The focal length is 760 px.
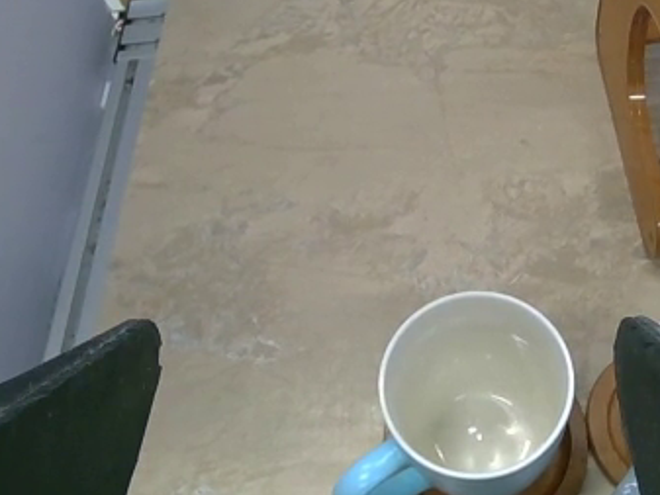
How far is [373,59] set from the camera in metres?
0.571

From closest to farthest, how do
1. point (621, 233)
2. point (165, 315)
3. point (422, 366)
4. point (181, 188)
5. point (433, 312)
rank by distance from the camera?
point (433, 312)
point (422, 366)
point (621, 233)
point (165, 315)
point (181, 188)

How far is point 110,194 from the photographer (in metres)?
0.572

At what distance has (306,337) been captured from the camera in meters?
0.471

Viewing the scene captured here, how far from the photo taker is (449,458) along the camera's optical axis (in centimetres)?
40.3

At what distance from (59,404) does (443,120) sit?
44.7 centimetres

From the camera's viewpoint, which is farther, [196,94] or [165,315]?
[196,94]

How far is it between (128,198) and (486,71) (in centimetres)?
27.1

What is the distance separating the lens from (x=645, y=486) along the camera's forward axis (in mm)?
124

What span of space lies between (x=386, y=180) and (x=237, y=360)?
0.152 m

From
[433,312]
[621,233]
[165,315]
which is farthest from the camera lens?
[165,315]

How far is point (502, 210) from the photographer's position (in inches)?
19.11

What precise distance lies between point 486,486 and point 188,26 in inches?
17.98

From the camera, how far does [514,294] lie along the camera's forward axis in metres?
0.455

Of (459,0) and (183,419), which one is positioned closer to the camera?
(183,419)

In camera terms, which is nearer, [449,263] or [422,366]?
[422,366]

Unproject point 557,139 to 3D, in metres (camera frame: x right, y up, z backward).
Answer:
(0.155, 0.073, -0.502)

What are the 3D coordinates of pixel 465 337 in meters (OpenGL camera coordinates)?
(0.066, -0.044, -0.367)

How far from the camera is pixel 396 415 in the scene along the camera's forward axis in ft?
1.107

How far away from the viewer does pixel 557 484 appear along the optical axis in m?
0.390

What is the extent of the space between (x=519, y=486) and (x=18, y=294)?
1.157 feet

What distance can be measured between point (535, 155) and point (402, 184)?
3.62 inches

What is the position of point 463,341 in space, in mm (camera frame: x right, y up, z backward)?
(65, -46, -369)
